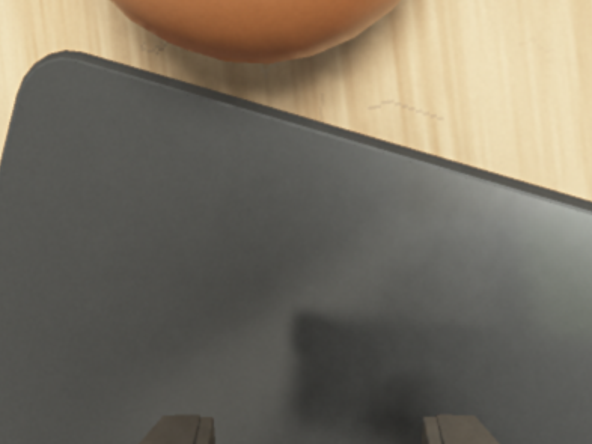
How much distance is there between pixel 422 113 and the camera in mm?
121

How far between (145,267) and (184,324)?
0.039ft

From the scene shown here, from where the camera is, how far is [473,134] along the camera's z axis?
0.12m

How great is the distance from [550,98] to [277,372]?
6.2 centimetres

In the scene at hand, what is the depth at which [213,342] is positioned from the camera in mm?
123

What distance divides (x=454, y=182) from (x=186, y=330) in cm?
5.0

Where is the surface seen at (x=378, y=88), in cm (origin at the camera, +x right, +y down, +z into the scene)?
(1.4, -2.2, 12.2)

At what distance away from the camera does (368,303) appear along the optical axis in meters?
0.12

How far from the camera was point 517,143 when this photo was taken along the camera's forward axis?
0.12 meters

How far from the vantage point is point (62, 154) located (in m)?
0.13

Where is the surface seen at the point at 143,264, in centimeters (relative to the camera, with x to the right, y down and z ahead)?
(-2.6, 0.7, 12.5)

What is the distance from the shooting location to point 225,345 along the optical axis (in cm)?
12.3

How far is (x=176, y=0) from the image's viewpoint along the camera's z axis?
0.08 metres

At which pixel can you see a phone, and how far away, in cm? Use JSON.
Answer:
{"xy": [357, 328], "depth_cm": 11.8}
